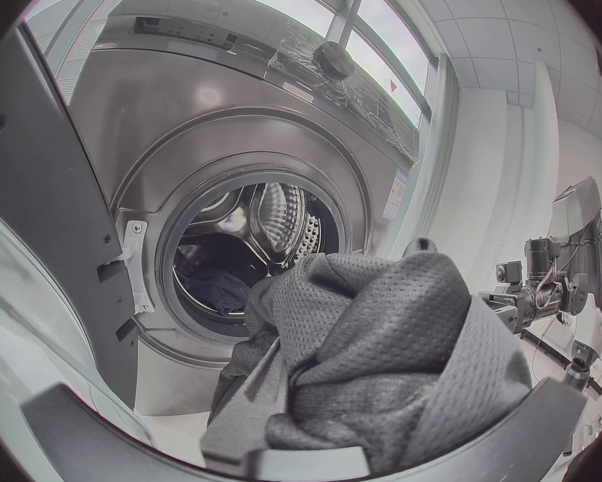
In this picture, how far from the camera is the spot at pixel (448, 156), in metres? about 1.653m
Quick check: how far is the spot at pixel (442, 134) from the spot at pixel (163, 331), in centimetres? about 254.1cm
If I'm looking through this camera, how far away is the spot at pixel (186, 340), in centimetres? about 23.8cm
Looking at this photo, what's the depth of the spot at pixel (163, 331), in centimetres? about 21.4cm
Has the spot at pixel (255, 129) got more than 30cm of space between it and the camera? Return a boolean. false
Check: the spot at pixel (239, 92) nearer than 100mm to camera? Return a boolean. false
